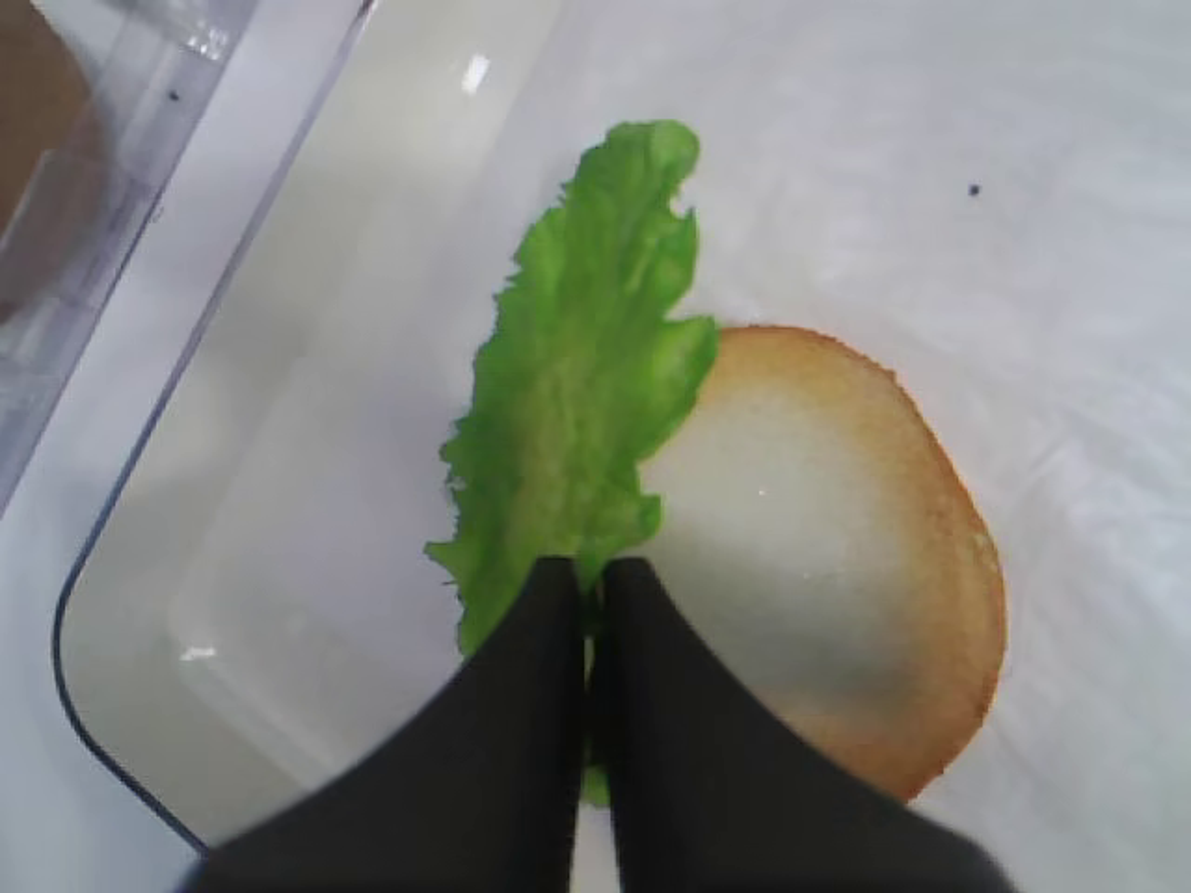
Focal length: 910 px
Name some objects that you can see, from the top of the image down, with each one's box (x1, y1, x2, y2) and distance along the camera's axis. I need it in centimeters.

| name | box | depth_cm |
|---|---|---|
| brown round object | [0, 0, 104, 316] | 21.3 |
| clear plastic container | [0, 0, 255, 510] | 24.4 |
| round bread slice | [0, 0, 89, 233] | 21.3 |
| round bread slice | [642, 327, 1005, 800] | 17.0 |

